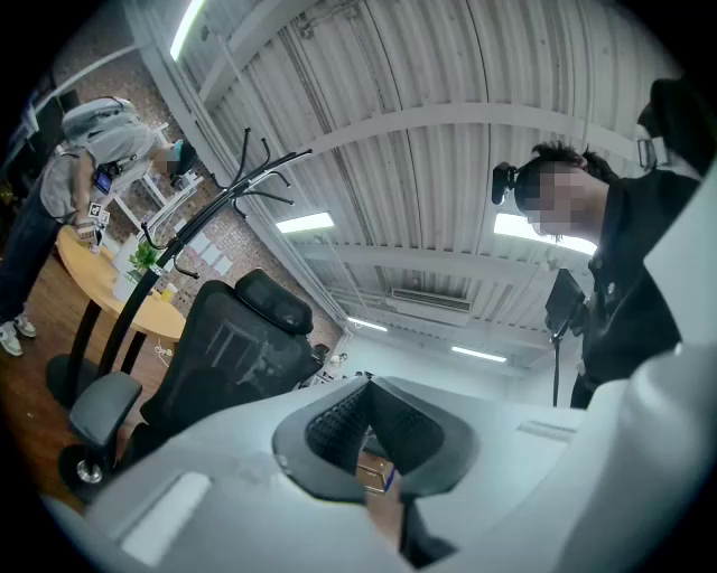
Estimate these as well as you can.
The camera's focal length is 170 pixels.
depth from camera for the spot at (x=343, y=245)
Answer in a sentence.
The camera sees the spot at (x=343, y=245) at a depth of 9.2ft.

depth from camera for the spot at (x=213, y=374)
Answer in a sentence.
The camera sees the spot at (x=213, y=374) at a depth of 1.3ft.

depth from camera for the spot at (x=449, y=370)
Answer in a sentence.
The camera sees the spot at (x=449, y=370) at a depth of 11.3ft.

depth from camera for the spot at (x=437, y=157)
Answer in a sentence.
The camera sees the spot at (x=437, y=157) at a depth of 4.1ft.

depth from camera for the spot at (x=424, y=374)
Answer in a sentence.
The camera sees the spot at (x=424, y=374) at a depth of 11.9ft.

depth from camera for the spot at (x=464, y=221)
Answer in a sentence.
The camera sees the spot at (x=464, y=221) at a depth of 5.4ft.

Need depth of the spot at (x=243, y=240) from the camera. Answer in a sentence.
The depth of the spot at (x=243, y=240) is 8.0ft.

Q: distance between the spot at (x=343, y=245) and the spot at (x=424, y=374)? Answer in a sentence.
The distance of the spot at (x=343, y=245) from the spot at (x=424, y=374) is about 11.1ft.

